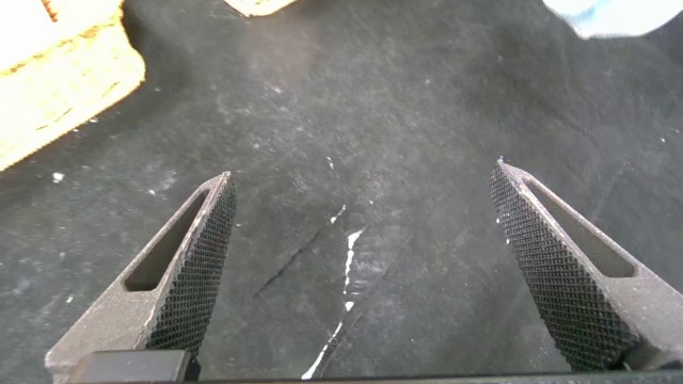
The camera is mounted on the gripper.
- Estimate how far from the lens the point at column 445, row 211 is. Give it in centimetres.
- about 26.7 cm
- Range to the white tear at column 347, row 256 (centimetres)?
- about 23.6 cm
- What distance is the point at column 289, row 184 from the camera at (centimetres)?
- about 24.8 cm
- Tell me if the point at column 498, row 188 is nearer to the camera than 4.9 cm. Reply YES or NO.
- NO
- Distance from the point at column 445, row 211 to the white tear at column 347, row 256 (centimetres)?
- about 8.8 cm
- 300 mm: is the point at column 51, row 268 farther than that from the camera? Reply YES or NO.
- NO
